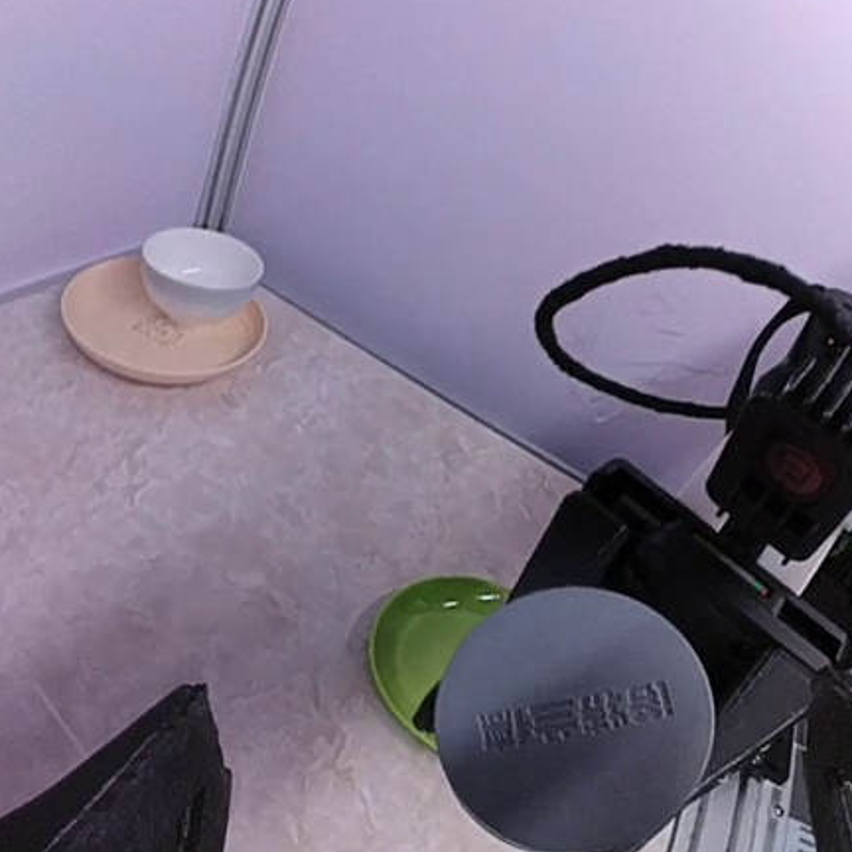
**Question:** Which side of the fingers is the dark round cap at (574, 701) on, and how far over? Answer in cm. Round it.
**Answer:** It's 1 centimetre to the right.

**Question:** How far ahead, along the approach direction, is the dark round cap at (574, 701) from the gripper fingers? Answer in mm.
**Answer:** Around 15 millimetres to go.

